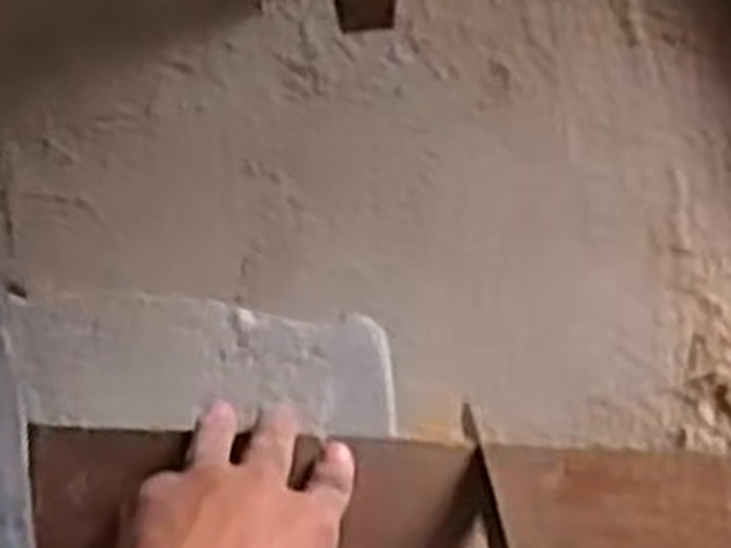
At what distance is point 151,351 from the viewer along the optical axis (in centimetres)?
65.2

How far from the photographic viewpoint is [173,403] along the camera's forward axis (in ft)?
2.11

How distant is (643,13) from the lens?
2.653ft

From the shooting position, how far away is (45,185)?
29.32 inches

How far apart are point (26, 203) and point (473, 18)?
27.1 cm

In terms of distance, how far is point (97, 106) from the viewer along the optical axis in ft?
2.50

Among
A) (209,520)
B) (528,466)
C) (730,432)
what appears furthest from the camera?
(730,432)

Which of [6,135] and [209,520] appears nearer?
[209,520]

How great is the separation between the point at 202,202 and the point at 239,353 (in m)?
0.12

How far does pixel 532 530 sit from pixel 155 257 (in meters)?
0.24

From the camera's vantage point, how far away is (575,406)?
28.80 inches

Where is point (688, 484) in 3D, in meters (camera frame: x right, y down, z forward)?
(0.137, 0.089, 0.642)

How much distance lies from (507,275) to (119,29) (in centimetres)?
25.1

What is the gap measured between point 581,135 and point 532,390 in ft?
0.48

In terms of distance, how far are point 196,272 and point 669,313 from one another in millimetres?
243

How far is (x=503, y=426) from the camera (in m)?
0.72

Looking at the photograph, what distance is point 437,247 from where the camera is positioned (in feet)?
2.50

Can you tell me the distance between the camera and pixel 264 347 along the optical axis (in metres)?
0.66

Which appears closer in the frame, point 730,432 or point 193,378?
point 193,378

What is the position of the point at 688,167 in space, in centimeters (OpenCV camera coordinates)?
(17.0, -5.8, 78.1)

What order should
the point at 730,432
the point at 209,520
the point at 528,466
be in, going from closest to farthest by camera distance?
1. the point at 209,520
2. the point at 528,466
3. the point at 730,432

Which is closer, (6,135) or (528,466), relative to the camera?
(528,466)

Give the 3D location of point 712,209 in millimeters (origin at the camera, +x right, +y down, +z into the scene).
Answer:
(180, -35, 774)
